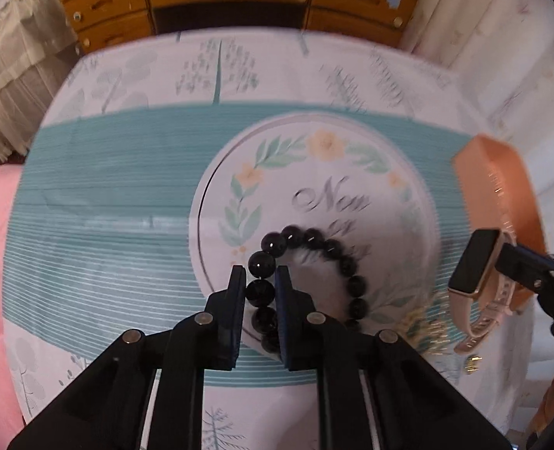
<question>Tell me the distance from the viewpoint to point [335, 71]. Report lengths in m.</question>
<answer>Its depth is about 0.235 meters.</answer>
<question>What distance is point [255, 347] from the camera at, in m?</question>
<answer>Approximately 0.144 meters.</answer>
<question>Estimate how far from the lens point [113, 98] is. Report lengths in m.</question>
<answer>That's 0.189 meters.</answer>
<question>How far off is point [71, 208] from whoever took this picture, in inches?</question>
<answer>About 6.0 inches.</answer>
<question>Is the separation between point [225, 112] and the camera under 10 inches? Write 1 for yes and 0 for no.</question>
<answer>1</answer>
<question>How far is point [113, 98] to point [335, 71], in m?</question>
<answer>0.259 meters</answer>
